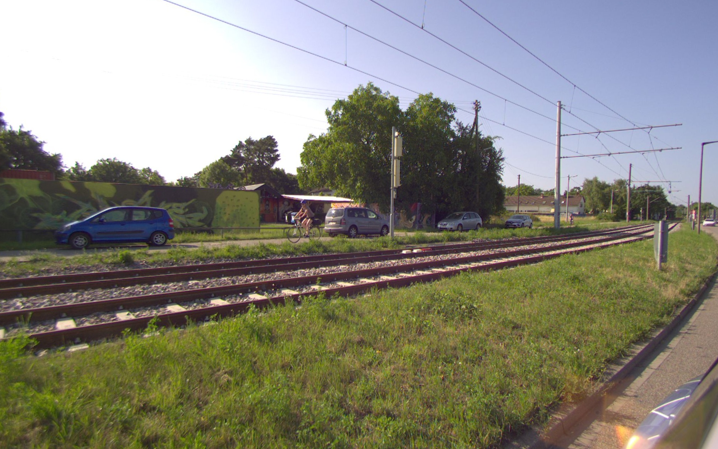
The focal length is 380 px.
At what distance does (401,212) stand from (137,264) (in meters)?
29.2

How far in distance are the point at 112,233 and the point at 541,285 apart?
1383 centimetres

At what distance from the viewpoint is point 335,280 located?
25.8ft

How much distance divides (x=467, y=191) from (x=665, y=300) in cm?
3093

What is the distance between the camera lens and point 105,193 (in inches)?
855

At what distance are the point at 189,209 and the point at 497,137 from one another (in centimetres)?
2903

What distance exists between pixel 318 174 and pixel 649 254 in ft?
89.1

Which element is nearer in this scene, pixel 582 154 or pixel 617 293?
pixel 617 293

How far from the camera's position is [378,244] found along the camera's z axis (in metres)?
14.8

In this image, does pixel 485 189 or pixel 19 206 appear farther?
pixel 485 189

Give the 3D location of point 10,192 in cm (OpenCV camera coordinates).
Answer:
(-1749, -153, 1912)

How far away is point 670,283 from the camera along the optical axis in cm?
822

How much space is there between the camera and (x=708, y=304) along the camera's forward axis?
24.3ft

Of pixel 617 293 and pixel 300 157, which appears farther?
pixel 300 157

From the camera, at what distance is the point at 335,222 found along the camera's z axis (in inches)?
800

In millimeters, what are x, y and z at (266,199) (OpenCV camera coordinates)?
(-12547, -3302, 52118)

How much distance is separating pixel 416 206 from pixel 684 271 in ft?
82.8

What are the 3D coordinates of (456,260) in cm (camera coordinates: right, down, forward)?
(281, 101, 1114)

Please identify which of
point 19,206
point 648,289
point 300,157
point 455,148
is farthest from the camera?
point 300,157

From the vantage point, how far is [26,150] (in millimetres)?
51280

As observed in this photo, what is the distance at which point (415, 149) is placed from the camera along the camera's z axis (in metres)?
33.5

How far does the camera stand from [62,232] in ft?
42.3

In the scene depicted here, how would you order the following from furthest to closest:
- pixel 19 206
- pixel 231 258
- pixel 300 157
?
pixel 300 157
pixel 19 206
pixel 231 258
